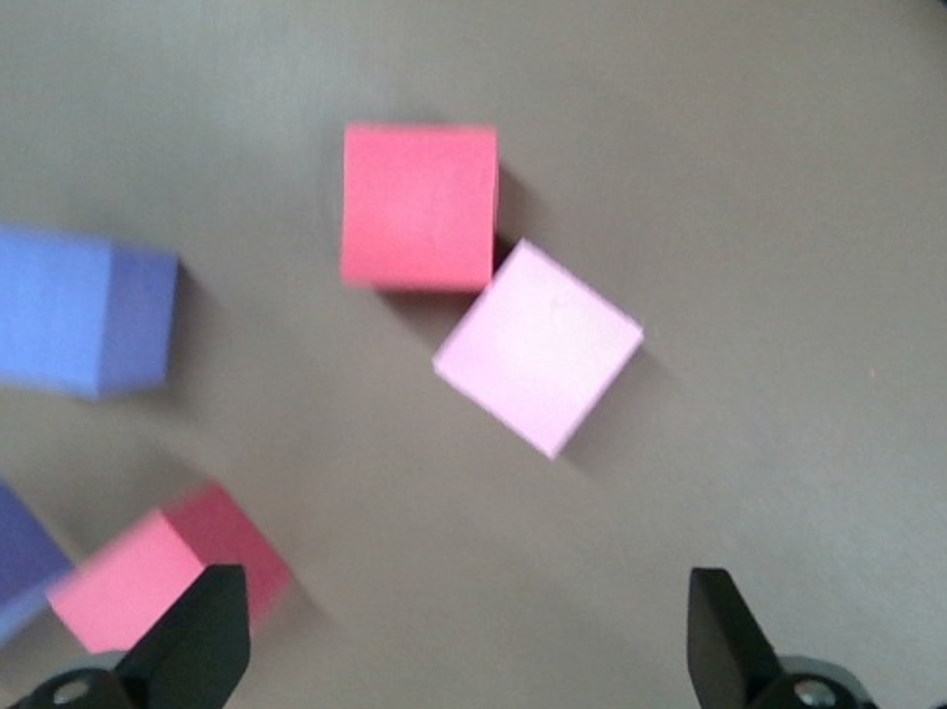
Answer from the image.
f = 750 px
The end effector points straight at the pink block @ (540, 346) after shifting 2.0 centimetres right and 4.3 centimetres up.
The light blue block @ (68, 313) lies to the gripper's left.
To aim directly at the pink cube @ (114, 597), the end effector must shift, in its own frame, down.
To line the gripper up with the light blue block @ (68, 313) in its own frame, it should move 16.8 centimetres left and 5.6 centimetres up.
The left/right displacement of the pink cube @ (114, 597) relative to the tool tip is 15.1 centimetres left.
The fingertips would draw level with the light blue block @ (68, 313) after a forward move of 13.8 centimetres.
